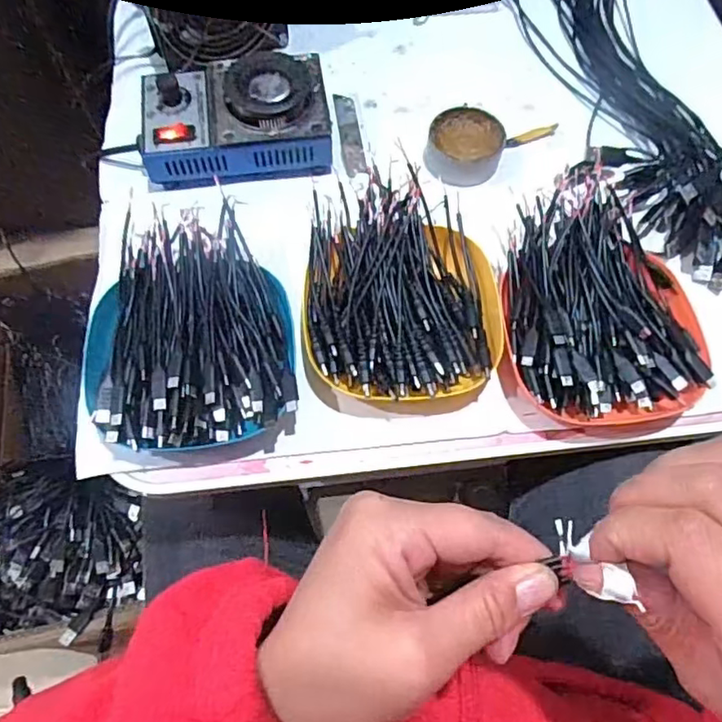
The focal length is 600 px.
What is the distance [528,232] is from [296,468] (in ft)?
0.774

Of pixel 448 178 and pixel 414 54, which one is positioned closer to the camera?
pixel 448 178

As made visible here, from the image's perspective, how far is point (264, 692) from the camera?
0.203 metres

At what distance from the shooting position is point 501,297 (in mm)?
431

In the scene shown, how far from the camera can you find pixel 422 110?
541 mm

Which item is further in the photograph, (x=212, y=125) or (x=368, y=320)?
(x=212, y=125)

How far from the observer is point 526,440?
0.417 m

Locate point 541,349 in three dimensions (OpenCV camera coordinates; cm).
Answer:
(12.1, -0.8, 40.1)

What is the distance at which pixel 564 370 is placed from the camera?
15.42 inches

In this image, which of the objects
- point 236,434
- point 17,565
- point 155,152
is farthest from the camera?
point 17,565

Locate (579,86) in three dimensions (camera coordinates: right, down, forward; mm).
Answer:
(202, -253, 552)

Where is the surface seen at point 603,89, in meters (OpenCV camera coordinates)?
(0.223, -0.250, 0.551)

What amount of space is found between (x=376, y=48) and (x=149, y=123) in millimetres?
238

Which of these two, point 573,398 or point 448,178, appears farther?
point 448,178

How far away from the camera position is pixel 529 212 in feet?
1.468

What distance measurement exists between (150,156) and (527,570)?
16.28 inches

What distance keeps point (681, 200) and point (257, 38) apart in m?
0.401

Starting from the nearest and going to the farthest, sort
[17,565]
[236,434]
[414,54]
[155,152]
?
[236,434] < [155,152] < [414,54] < [17,565]

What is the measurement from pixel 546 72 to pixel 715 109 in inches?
6.29

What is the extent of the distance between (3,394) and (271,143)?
580 mm

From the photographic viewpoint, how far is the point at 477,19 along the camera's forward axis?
0.591 m

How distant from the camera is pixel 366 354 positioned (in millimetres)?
401

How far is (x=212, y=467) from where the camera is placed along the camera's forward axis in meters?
0.401
